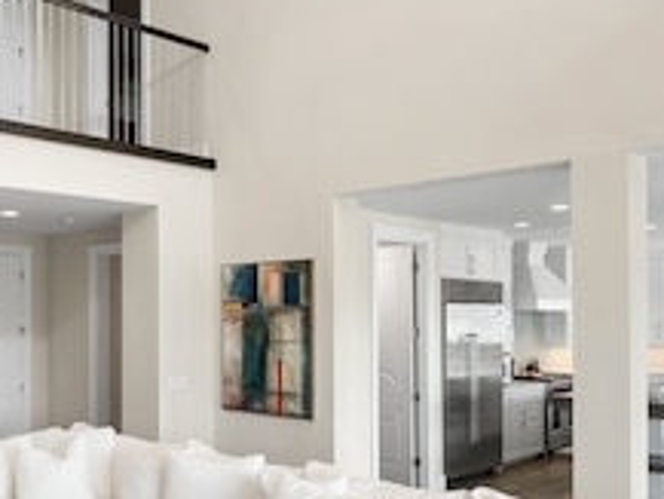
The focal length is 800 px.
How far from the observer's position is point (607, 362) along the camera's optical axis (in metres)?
4.56

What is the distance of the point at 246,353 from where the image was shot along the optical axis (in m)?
6.37

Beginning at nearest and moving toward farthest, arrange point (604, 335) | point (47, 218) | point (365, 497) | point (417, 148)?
point (365, 497)
point (604, 335)
point (417, 148)
point (47, 218)

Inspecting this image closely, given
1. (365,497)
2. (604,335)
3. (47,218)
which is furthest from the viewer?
(47,218)

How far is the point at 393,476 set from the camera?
7.11m

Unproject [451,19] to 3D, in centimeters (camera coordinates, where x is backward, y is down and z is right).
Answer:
(-539, -143, 70)

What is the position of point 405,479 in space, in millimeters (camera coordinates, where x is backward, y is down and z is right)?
(-7074, 2034, 595)

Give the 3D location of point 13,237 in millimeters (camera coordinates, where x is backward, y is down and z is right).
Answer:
(-7917, -119, -3304)

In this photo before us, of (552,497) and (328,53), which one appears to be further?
(552,497)

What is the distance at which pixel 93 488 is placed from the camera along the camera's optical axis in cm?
477

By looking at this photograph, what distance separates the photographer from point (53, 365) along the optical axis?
810 cm

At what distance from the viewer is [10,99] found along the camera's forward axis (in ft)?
25.6

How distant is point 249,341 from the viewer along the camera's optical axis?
6.36m

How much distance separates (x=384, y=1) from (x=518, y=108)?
131cm

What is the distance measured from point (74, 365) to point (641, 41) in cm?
581

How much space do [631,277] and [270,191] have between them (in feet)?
9.26

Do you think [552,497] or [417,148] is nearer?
[417,148]

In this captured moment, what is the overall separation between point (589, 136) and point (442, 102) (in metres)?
0.99

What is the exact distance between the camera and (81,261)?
7921 mm

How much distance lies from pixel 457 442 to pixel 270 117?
11.3ft

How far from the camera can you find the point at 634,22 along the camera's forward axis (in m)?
4.69

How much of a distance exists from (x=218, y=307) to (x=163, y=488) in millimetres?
2499

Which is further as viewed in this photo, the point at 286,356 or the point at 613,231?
the point at 286,356
